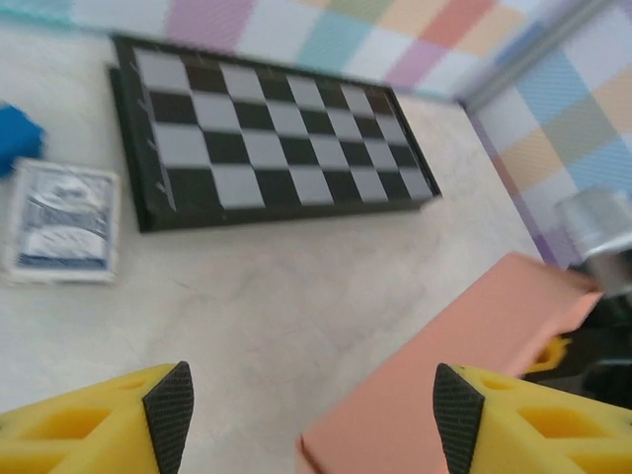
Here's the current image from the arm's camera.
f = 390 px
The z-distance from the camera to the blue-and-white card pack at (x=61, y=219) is twenty-seven centimetres.
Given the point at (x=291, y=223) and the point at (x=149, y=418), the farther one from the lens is the point at (x=291, y=223).
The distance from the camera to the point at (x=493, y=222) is sixty-one centimetres.
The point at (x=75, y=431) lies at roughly seven centimetres from the camera.
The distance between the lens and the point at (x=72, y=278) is twenty-six centimetres.
